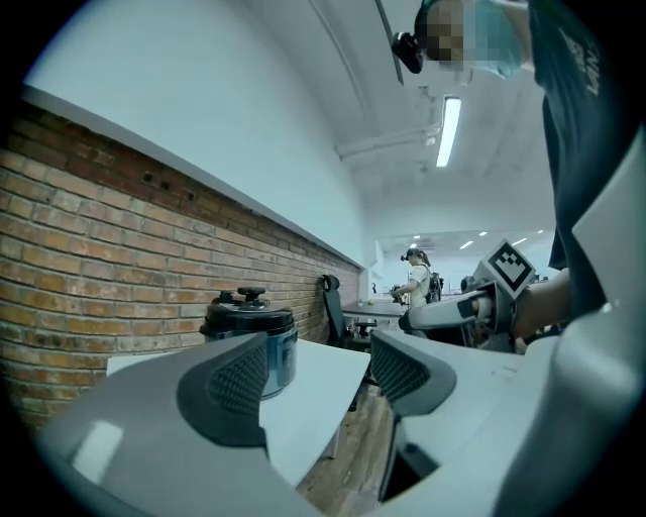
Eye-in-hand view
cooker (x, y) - (248, 315)
